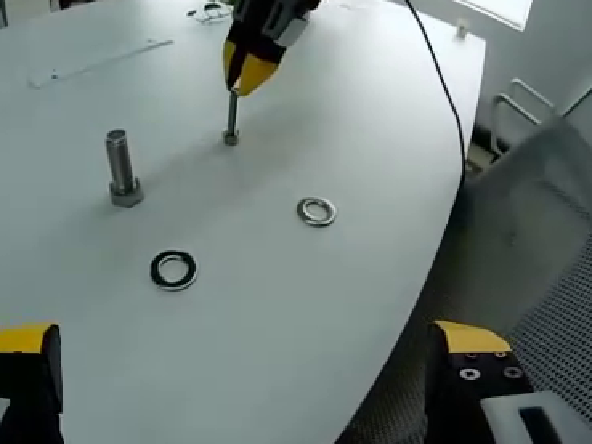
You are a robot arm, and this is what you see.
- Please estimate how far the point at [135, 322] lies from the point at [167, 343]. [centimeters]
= 2.6
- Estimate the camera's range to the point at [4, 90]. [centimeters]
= 35.8
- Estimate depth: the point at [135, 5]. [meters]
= 0.786
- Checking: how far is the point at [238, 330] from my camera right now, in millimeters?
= 212
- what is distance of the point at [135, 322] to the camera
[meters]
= 0.197
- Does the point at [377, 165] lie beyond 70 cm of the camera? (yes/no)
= no
